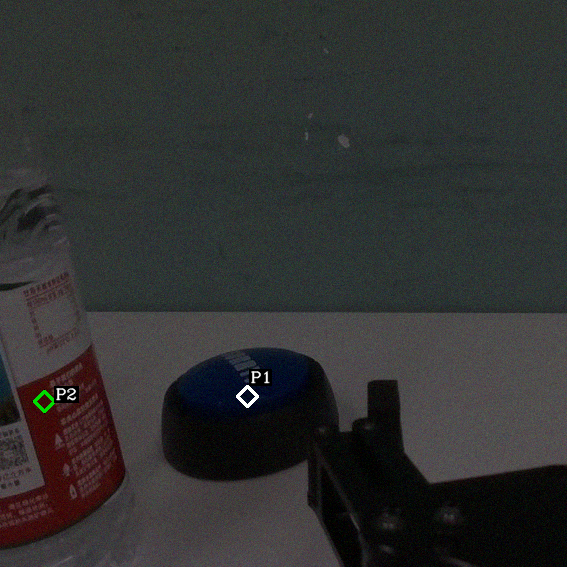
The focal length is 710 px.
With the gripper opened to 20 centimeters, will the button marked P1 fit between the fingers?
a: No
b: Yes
b
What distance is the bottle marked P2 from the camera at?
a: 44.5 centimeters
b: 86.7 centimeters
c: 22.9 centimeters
c
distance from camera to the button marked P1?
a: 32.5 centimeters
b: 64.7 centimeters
a
